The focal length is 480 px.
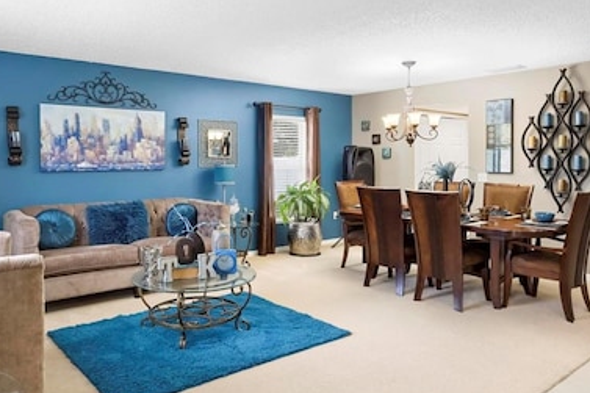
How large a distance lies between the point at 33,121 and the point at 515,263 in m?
4.69

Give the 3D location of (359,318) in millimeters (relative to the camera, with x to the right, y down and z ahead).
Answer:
(493, 958, 3952)

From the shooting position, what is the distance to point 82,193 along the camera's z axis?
197 inches

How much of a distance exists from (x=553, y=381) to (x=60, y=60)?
16.3ft

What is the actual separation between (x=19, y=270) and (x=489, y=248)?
155 inches

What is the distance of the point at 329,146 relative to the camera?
754 centimetres

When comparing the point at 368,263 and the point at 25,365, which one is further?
the point at 368,263

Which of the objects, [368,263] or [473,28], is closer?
[473,28]

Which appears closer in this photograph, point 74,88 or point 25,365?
point 25,365

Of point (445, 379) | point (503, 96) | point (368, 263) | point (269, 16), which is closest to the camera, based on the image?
point (445, 379)

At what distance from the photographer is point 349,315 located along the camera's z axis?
402 cm

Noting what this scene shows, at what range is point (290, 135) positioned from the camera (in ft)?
23.2

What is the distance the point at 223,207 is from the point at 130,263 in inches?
47.7

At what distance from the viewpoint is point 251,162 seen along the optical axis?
21.6 feet

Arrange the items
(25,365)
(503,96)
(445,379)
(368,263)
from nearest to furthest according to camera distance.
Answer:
(25,365), (445,379), (368,263), (503,96)

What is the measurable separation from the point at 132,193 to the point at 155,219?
45 cm

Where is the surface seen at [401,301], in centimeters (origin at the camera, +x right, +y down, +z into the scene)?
(93, 92, 445)

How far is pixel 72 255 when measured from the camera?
4.12 m

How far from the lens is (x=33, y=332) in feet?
7.35

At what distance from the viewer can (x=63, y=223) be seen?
14.7 feet

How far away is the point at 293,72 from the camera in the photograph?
573cm

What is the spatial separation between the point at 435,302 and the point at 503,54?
8.30ft

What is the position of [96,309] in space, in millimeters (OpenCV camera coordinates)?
(-1728, 968, 4124)
